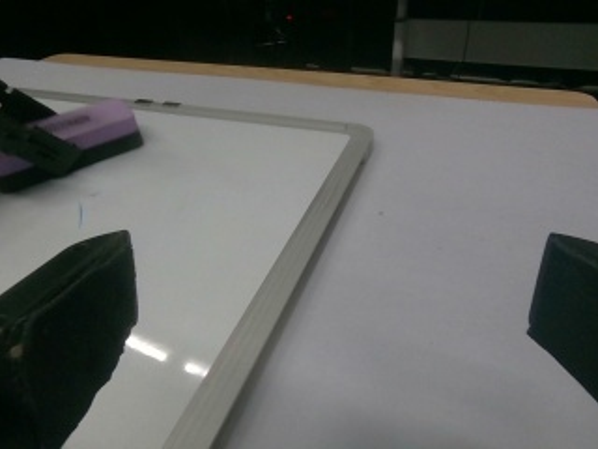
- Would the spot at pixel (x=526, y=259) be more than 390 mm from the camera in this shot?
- nope
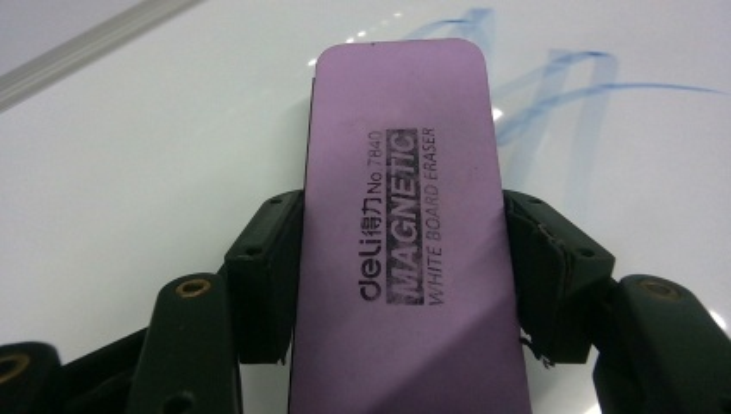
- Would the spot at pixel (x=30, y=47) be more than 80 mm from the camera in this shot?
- yep
